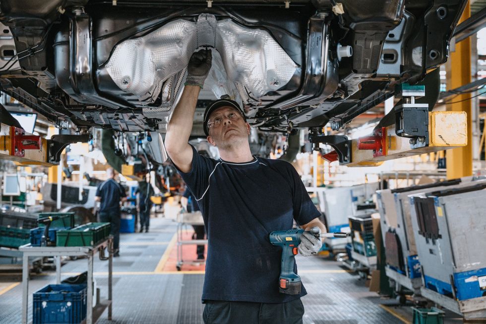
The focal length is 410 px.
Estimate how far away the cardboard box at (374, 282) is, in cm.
583.2
